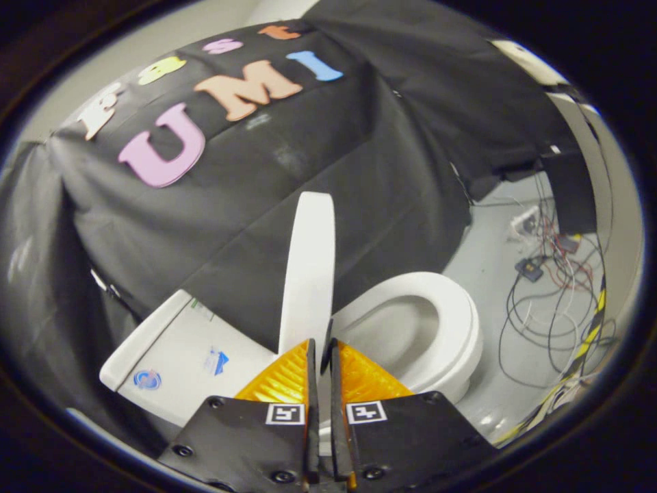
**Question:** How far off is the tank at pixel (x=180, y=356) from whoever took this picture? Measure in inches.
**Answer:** about 10.9 inches

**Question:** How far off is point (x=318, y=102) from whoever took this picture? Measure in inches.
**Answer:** about 27.5 inches

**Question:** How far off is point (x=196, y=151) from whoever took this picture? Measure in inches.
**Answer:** about 22.2 inches

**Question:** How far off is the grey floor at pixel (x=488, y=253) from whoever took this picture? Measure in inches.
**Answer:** about 28.4 inches

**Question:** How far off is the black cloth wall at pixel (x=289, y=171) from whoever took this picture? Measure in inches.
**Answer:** about 27.3 inches

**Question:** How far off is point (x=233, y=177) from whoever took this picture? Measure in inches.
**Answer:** about 24.7 inches

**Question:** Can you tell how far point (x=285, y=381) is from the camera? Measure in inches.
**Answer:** about 3.4 inches

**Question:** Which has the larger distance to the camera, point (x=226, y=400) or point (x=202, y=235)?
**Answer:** point (x=202, y=235)

